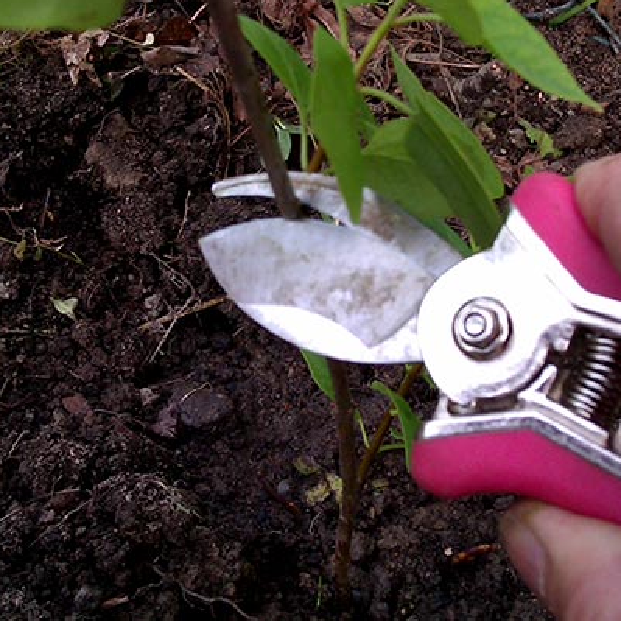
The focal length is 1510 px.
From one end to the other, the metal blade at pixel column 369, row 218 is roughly 4.7 cm.
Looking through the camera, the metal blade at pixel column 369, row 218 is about 28.3 cm away.
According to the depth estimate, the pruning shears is 28.5 cm from the camera.
